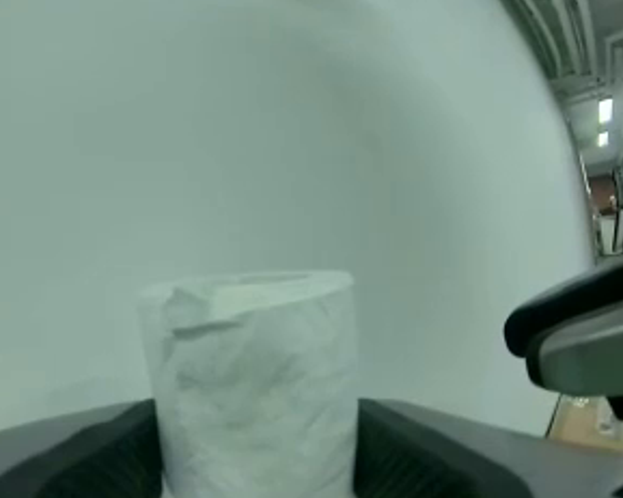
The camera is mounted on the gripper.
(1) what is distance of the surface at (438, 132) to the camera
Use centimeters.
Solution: Roughly 37 cm.
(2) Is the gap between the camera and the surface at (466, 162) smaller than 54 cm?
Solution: Yes
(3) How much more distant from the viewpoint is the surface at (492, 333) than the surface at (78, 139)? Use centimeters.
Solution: Roughly 30 cm farther from the camera.
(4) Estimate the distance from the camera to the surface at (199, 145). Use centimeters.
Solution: The surface at (199, 145) sits about 16 cm away.
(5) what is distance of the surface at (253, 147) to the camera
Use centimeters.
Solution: Roughly 18 cm from the viewpoint.
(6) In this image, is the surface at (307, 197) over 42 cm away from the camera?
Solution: No
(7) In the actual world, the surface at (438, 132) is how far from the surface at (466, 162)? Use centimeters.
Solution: 8 cm
